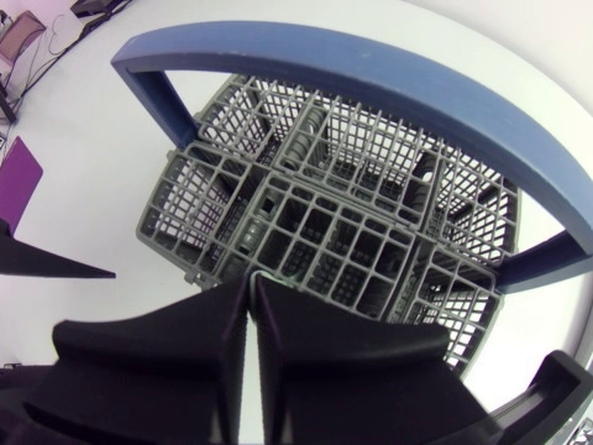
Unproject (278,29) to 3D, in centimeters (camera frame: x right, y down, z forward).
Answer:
(-0.3, -4.9, 6.0)

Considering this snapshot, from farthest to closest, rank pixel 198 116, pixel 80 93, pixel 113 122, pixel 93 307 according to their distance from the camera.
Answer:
pixel 80 93 → pixel 113 122 → pixel 93 307 → pixel 198 116

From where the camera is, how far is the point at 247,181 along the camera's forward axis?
0.156 metres

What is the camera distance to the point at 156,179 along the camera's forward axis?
304 mm

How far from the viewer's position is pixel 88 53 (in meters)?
0.425

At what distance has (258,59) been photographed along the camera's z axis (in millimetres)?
60

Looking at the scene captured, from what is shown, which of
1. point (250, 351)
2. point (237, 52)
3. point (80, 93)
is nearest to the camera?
point (237, 52)

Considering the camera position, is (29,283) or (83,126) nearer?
(29,283)

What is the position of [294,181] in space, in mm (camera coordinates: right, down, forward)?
(-1, -22, 147)

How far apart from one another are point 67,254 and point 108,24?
1.945 feet

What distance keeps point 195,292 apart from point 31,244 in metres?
0.331

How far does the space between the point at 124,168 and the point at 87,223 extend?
0.302ft

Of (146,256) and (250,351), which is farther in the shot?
(146,256)

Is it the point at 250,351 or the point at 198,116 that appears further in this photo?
the point at 250,351

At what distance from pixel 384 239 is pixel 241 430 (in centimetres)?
23.7

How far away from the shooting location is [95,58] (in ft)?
1.344

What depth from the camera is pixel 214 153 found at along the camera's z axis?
160 millimetres

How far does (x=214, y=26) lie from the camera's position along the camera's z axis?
0.216 ft

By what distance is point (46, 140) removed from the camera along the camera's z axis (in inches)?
14.30

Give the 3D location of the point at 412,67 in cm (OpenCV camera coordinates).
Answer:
(2.7, -3.4, 5.2)

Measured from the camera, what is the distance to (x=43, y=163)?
346 mm

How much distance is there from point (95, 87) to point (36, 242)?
305 mm

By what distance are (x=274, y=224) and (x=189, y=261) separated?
2.00 inches
